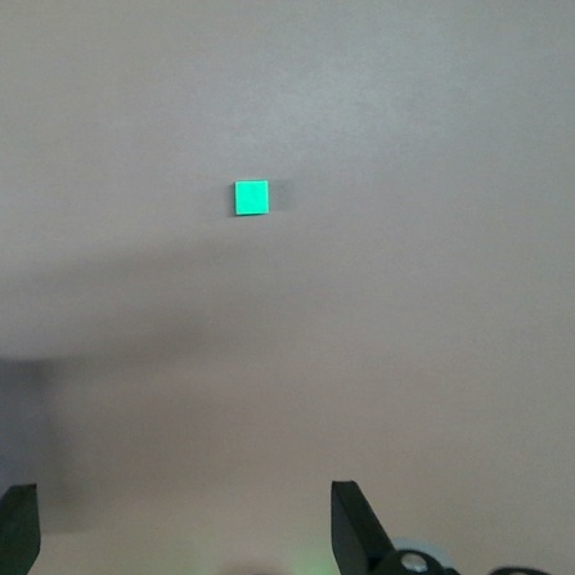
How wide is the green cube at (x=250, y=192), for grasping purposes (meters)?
0.04 m.

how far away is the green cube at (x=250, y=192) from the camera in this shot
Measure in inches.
21 in.

